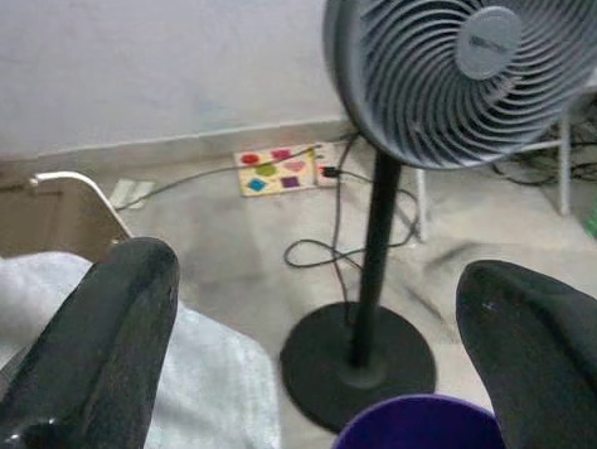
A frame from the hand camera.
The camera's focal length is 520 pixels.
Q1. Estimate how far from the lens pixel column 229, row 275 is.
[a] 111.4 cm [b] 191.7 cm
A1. a

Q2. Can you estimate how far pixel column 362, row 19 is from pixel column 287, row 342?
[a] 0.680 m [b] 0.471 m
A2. a

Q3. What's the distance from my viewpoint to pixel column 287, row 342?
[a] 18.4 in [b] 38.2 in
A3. b

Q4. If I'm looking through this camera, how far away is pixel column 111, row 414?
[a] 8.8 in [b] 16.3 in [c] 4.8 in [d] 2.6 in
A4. d

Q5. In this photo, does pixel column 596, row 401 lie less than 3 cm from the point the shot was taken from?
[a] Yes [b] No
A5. b

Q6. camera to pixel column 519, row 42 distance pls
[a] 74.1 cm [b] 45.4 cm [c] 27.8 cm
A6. b

